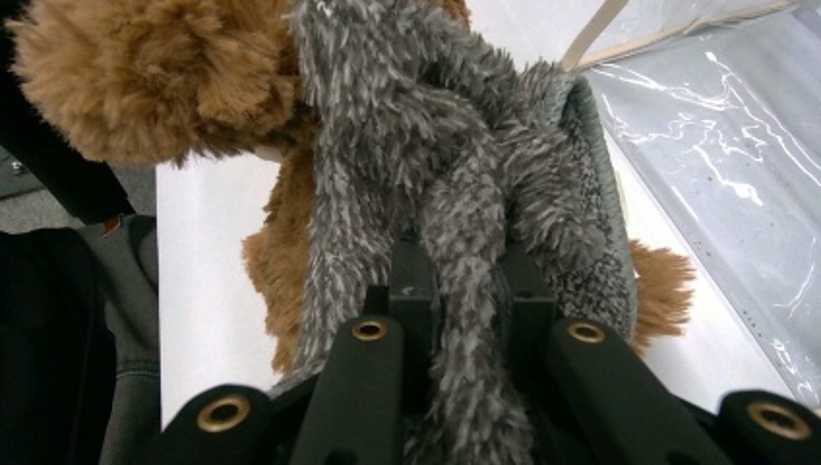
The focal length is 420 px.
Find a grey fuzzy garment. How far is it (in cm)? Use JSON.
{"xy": [463, 154], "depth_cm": 10.1}
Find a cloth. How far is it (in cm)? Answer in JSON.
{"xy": [78, 283], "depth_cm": 32.7}
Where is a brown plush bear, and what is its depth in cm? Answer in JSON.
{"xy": [161, 78], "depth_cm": 9.1}
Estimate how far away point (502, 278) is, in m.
0.082
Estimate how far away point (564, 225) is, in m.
0.101
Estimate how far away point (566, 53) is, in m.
0.287
